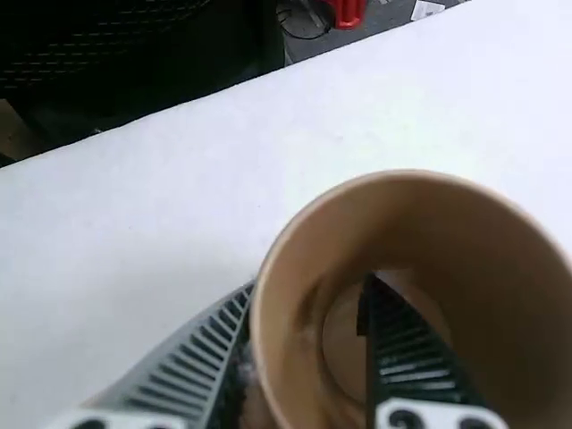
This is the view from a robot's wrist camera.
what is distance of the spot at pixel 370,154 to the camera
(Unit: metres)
0.301 m or so.
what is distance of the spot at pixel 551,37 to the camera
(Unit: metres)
0.327 m or so.
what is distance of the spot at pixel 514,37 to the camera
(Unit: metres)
0.329 m or so.
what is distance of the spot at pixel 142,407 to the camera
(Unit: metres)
0.081 m or so.
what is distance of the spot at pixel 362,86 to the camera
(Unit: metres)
0.322 m or so.
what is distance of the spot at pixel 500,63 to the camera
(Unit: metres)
0.321 m or so.
